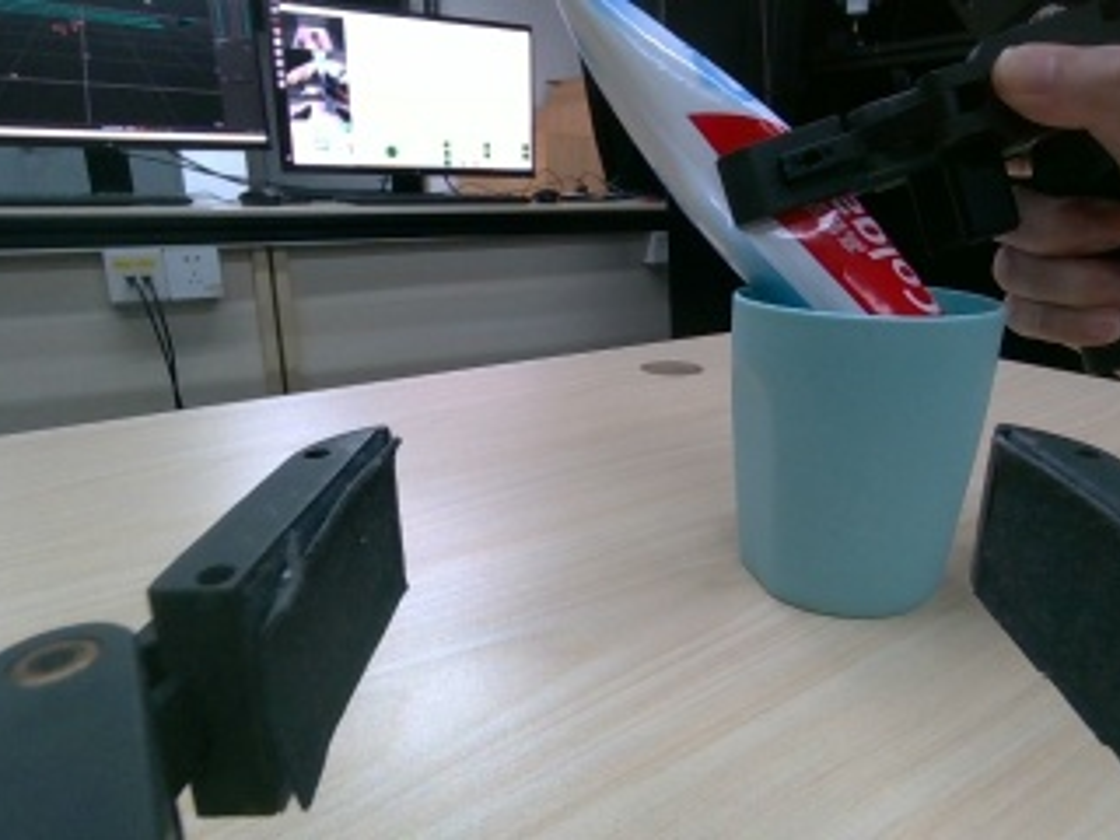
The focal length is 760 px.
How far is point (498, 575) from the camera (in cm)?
27.5
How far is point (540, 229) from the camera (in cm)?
134.0
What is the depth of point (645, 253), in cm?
190.5
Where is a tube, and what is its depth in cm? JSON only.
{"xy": [824, 246], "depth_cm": 24.4}
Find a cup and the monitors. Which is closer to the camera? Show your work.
Cup: at (852, 460), depth ≈ 22.9 cm
Monitors: at (400, 85), depth ≈ 167.7 cm
Depths: 22.9 < 167.7
Closer to the camera: cup
